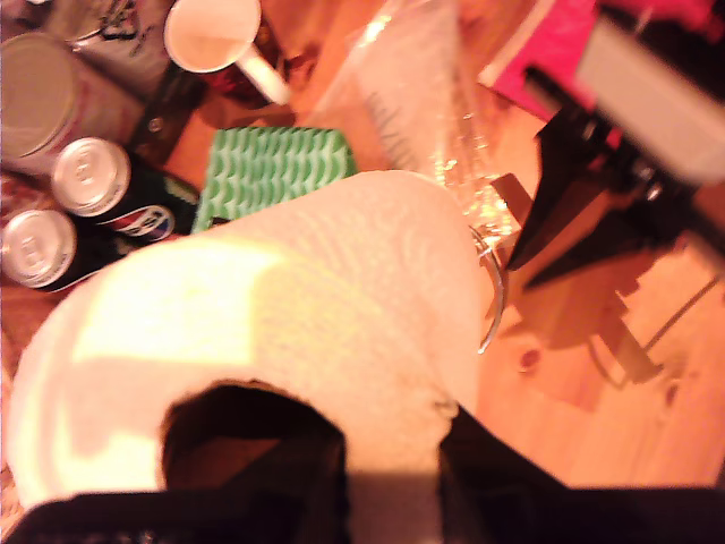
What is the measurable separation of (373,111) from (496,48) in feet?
0.379

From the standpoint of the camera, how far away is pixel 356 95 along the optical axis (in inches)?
18.12

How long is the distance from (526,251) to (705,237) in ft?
0.309

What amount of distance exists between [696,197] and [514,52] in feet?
0.598

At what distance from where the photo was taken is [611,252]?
0.266 meters

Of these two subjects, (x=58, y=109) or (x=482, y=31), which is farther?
(x=482, y=31)

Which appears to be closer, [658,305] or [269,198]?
[658,305]

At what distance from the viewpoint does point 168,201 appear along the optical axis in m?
0.428

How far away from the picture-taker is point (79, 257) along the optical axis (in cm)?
39.3

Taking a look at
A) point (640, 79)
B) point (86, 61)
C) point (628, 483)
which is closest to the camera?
point (640, 79)

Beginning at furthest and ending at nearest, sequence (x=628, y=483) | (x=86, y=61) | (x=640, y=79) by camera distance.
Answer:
(x=86, y=61) → (x=628, y=483) → (x=640, y=79)

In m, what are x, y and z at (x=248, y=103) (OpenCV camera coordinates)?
(-0.113, -0.162, 0.477)

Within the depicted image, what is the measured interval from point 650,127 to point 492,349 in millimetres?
243

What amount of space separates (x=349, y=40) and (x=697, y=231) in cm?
34.4

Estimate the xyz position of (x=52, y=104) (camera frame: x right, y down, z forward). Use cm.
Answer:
(-24.4, -13.3, 39.5)

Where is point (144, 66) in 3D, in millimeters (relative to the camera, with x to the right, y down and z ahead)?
(-195, -183, 445)

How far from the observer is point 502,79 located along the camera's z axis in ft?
1.399

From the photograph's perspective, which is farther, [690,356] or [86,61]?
[86,61]

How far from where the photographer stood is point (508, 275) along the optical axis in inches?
15.95

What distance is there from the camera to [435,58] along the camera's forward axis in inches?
17.56

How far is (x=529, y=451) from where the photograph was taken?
38.4 cm

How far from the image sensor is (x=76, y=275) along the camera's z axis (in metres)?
0.399

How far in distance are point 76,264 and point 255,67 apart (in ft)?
0.680
